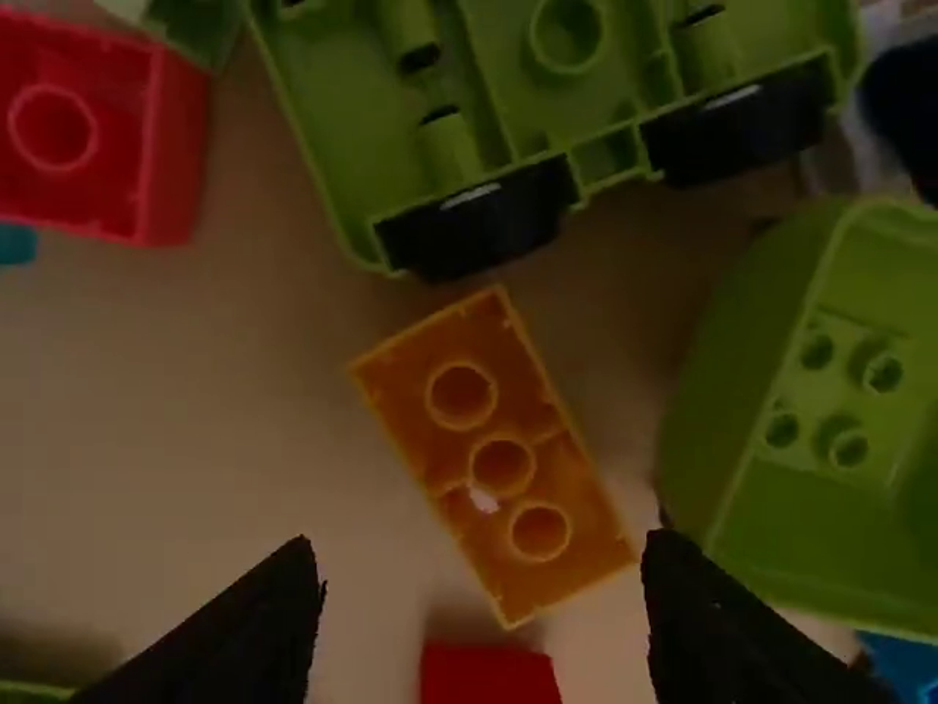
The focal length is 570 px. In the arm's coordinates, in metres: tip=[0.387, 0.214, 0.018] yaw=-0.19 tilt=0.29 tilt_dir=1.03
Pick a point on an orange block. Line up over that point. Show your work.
Orange block: at (503, 506)
Going straight down, the gripper lands at: (474, 511)
Error right in the image ≈ 0.005 m
Error up in the image ≈ 0.000 m
Image right, in the arm's axes = (cos(yaw), sin(yaw)) = (cos(-0.19), sin(-0.19)) = (0.982, -0.189)
Image up, in the arm's axes = (-sin(yaw), cos(yaw)) = (0.189, 0.982)
Move = error right · image right + error up · image up = 0.005 · (0.982, -0.189) + 0.000 · (0.189, 0.982) = (0.005, -0.001) m
Goal = tip + move = (0.387, 0.214) + (0.005, -0.001) = (0.392, 0.213) m
Distance to move = √(0.005² + (-0.001)²) = 0.005 m
Already lined up (within 0.02 m)? 0.005 < 0.02, so yes
